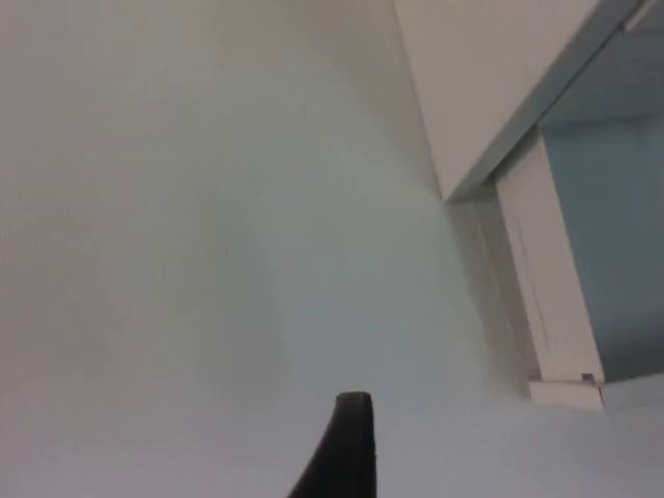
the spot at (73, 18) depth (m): 0.395
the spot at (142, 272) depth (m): 0.357
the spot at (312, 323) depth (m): 0.359
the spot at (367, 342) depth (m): 0.360
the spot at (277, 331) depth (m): 0.356
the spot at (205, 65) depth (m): 0.397
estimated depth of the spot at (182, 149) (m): 0.380
